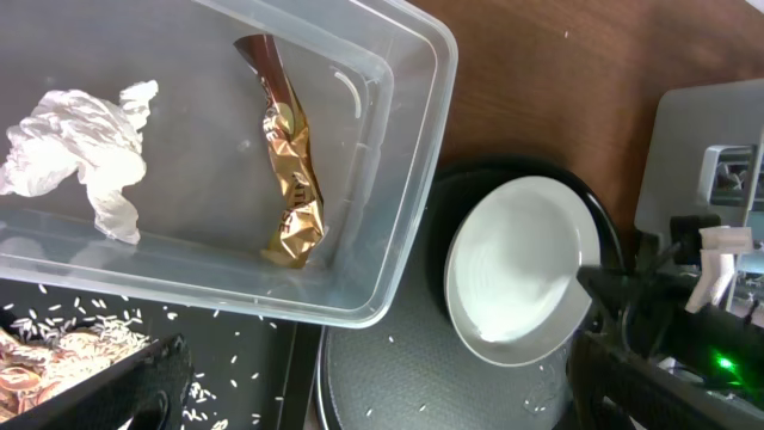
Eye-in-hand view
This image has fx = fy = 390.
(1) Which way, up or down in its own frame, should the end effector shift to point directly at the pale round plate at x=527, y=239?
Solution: Move down.
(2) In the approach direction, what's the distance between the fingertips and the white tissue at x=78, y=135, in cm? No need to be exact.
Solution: 14cm or so.
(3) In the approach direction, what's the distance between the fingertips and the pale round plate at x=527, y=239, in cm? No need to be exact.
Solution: 27cm or so.
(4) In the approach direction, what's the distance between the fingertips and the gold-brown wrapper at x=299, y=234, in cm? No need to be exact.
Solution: 17cm or so.
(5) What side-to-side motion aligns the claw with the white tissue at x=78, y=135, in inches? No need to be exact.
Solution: It's 7in to the left.
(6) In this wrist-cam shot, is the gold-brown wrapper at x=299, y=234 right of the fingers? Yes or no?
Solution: no
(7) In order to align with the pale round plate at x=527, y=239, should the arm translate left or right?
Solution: Looks like right.
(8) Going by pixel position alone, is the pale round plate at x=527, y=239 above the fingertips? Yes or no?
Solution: Yes.
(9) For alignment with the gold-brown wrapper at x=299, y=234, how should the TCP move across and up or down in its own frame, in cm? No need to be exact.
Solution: Go 6cm to the left and 6cm down.
